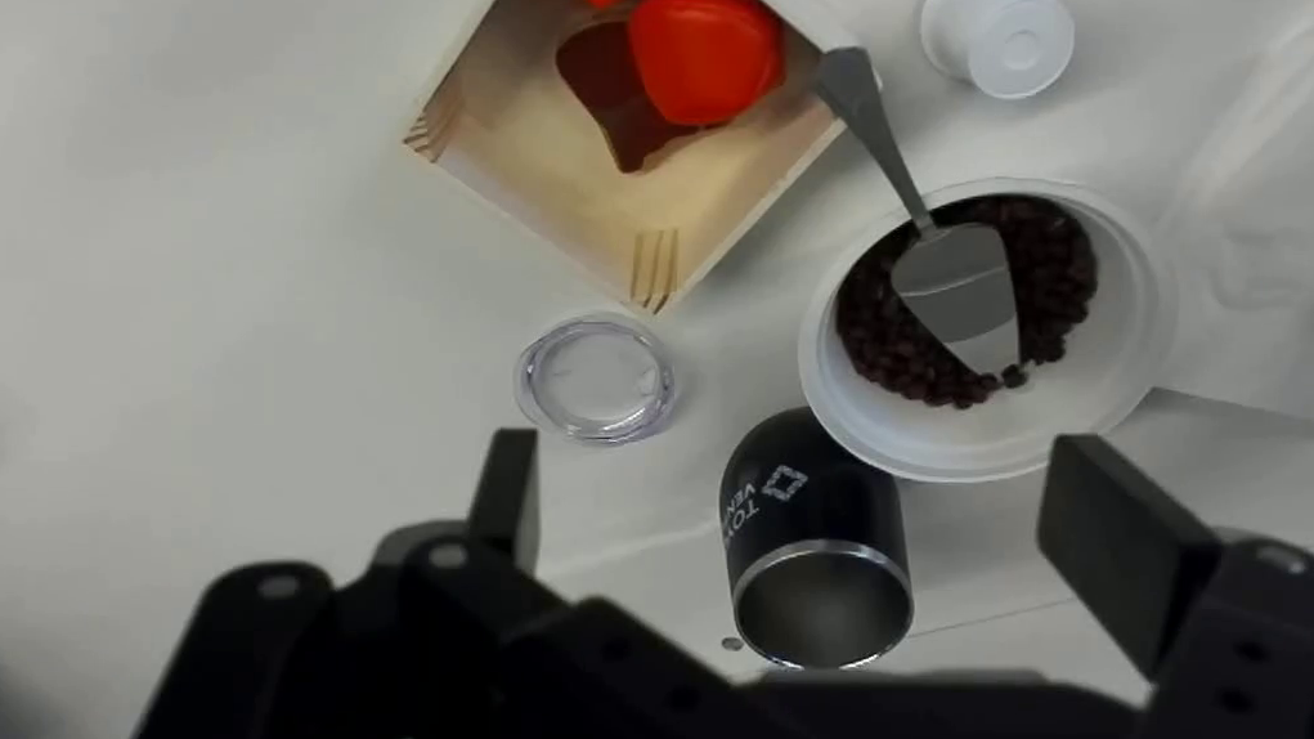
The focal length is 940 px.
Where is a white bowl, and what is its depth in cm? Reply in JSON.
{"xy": [1119, 367], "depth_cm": 42.3}
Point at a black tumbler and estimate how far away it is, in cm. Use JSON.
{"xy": [810, 474], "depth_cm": 43.8}
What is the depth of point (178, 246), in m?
0.462
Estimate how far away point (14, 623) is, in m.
0.642
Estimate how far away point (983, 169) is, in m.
0.417
